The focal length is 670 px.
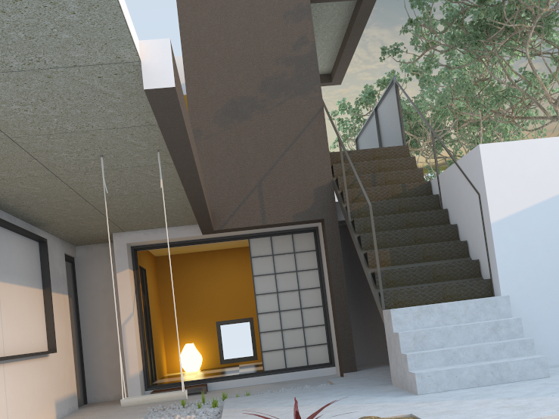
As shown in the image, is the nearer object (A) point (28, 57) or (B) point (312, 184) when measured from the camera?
(A) point (28, 57)

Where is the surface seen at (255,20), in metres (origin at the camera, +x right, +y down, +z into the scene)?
(-0.31, -2.46, 8.98)

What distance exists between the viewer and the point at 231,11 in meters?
8.98

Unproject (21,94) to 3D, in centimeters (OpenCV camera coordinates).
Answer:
(-139, -62, 372)

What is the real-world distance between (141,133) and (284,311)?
16.3 ft

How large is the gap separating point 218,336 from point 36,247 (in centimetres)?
482

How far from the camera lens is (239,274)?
11851 mm

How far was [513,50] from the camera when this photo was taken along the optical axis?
33.0 feet

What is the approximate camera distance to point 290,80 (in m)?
8.87

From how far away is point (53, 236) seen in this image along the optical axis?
833 centimetres

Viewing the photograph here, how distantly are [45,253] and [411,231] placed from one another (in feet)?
13.5

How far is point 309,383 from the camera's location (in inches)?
317

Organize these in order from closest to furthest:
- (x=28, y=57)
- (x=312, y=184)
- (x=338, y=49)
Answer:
(x=28, y=57)
(x=312, y=184)
(x=338, y=49)

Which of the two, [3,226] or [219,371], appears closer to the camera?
[3,226]

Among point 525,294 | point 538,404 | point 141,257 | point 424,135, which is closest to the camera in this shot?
point 538,404

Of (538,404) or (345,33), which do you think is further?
(345,33)

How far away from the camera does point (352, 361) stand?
8.28 meters

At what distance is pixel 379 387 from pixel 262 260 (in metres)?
3.33

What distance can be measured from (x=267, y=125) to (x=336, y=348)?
3047mm

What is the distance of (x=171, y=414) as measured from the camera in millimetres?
6753

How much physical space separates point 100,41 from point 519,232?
4698mm

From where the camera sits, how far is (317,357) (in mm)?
9033

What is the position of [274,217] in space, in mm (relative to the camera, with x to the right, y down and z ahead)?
(-57, 105, 8546)
